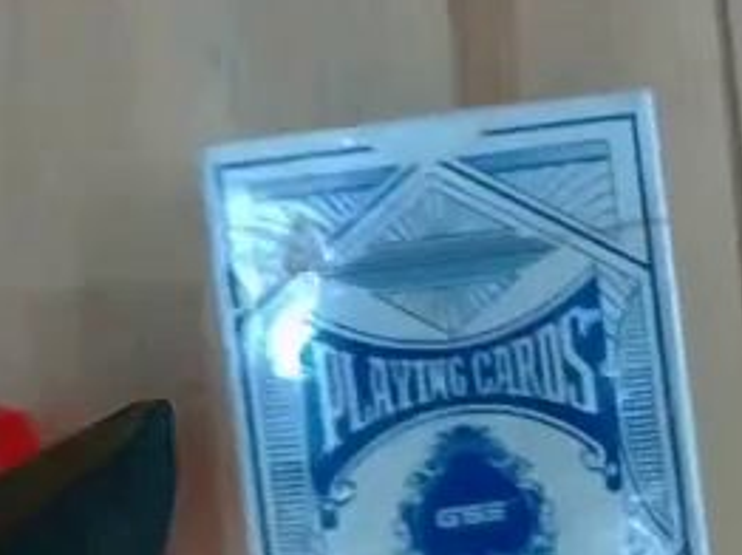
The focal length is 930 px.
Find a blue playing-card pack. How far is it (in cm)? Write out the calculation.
Position in the image: (443, 259)
Edges: (242, 459), (686, 404)
Size in the image = √((686 − 242)² + (459 − 404)²) = 447 px
True size ≈ 6.3 cm
Depth = focal length × true size / size in the image = 930 × 6.3 / 447 = 13.1 cm
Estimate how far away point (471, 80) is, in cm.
15.0
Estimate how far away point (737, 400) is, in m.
0.150
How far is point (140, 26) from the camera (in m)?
0.150
